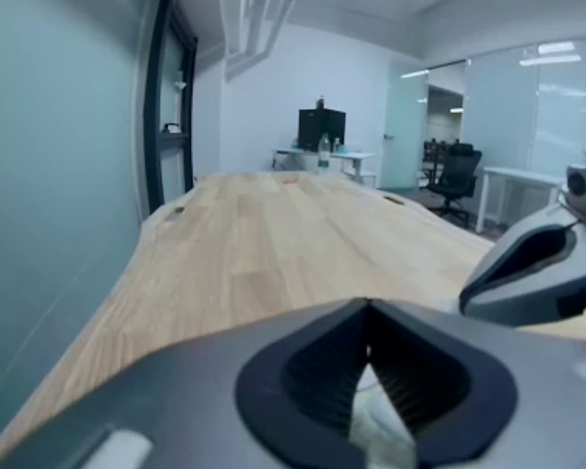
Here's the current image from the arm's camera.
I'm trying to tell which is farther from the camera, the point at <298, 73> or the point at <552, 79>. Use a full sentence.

Out of the point at <298, 73> and the point at <552, 79>, the one further from the camera is the point at <298, 73>.

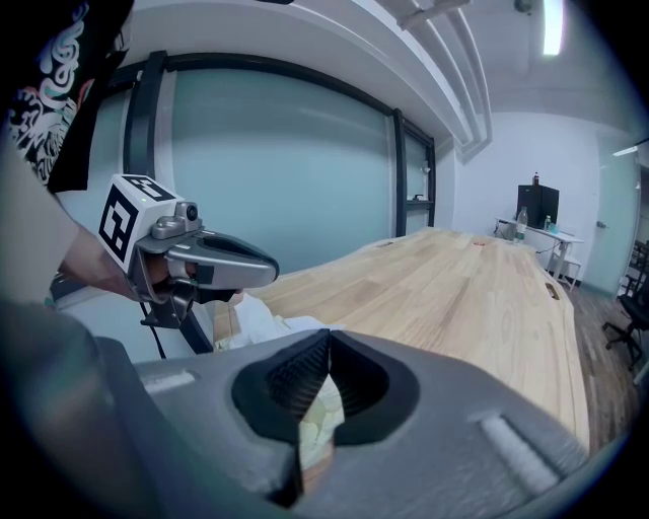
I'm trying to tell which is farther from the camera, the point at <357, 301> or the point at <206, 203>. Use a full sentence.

Out of the point at <357, 301> and the point at <206, 203>, the one further from the camera is the point at <206, 203>.

